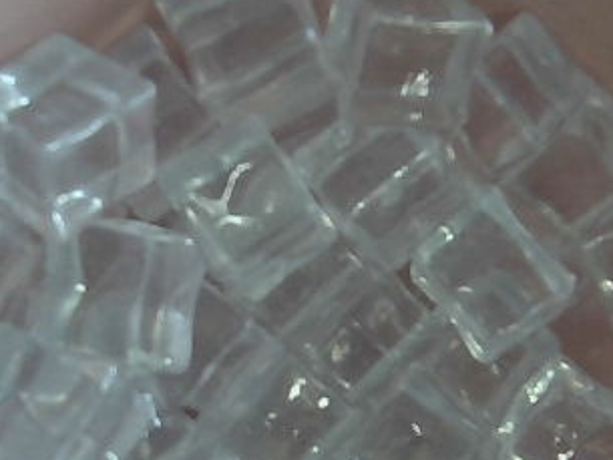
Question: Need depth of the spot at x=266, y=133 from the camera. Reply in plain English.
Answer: The spot at x=266, y=133 sits 169 mm from the camera.

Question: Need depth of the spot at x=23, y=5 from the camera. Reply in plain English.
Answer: The spot at x=23, y=5 sits 129 mm from the camera.

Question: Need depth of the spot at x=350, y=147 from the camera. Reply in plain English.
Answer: The spot at x=350, y=147 sits 179 mm from the camera.

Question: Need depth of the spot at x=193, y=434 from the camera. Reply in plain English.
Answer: The spot at x=193, y=434 sits 172 mm from the camera.

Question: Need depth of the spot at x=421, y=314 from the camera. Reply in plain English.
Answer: The spot at x=421, y=314 sits 190 mm from the camera.

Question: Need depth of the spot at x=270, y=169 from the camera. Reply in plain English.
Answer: The spot at x=270, y=169 sits 170 mm from the camera.

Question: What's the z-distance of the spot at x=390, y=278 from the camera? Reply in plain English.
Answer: The camera's distance to the spot at x=390, y=278 comes out to 188 mm.

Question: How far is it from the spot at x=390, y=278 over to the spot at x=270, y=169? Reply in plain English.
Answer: From the spot at x=390, y=278 to the spot at x=270, y=169 it is 36 mm.

